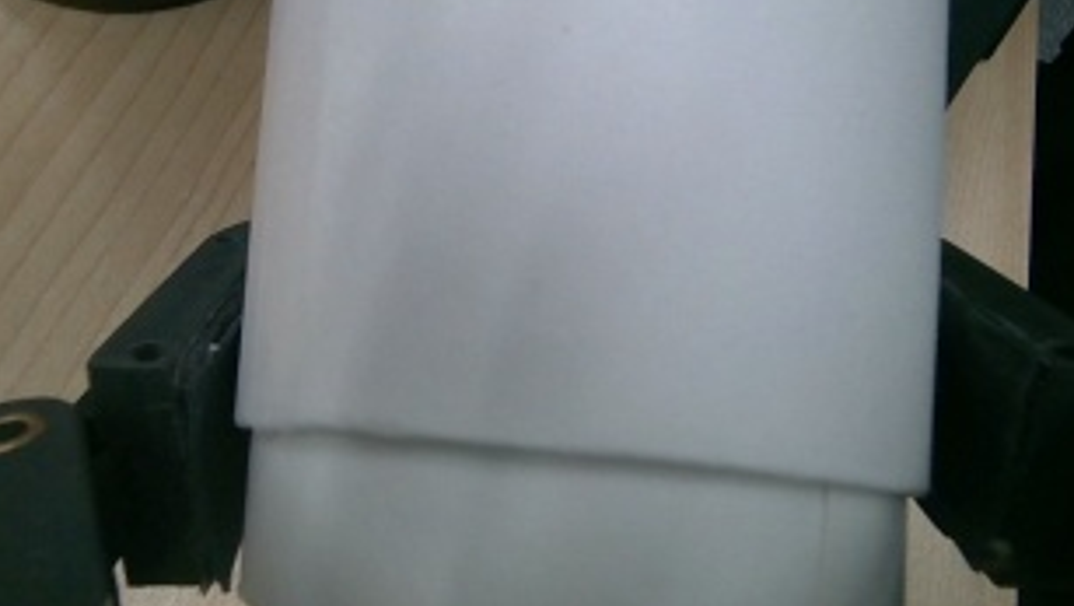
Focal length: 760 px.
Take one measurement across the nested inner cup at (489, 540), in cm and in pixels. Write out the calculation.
True size ≈ 5.7 cm
Edge pixels: (248, 531), (902, 557)
Apparent size = √((902 − 248)² + (557 − 531)²) = 655 px
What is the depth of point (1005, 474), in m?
0.067
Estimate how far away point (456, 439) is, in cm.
6.0
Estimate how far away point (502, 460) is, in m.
0.060
